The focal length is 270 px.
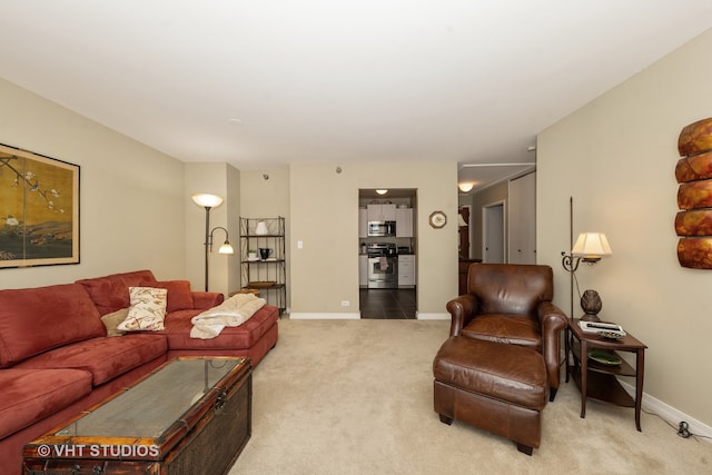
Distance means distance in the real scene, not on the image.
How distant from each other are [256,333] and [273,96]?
2.16 m

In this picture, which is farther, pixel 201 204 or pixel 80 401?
pixel 201 204

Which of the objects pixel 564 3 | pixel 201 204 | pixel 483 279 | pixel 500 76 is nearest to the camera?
pixel 564 3

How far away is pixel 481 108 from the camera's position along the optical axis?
259 centimetres

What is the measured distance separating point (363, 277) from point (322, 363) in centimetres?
423

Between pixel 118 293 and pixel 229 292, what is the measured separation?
5.85 ft

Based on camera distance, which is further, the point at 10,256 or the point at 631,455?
the point at 10,256

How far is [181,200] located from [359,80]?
11.5 feet

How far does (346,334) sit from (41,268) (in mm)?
3059

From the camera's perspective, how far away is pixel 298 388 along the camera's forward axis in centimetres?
233

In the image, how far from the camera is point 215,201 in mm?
3584

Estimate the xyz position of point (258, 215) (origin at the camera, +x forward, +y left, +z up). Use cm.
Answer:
(479, 171, 39)

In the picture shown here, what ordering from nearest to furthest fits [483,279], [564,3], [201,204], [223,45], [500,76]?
[564,3]
[223,45]
[500,76]
[483,279]
[201,204]

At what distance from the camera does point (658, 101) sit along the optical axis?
1975 millimetres

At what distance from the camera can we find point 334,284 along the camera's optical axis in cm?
444

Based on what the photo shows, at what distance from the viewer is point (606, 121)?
2.38 metres

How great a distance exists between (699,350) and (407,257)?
16.9 feet

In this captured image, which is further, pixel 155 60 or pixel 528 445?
pixel 155 60

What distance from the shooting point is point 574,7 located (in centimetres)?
146

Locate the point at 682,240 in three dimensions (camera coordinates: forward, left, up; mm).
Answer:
(1795, -2143, -22)

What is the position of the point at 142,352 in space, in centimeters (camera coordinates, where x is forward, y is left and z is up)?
(211, 164, -88)

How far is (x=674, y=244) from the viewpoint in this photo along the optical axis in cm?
189

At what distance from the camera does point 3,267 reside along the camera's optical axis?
2062 millimetres
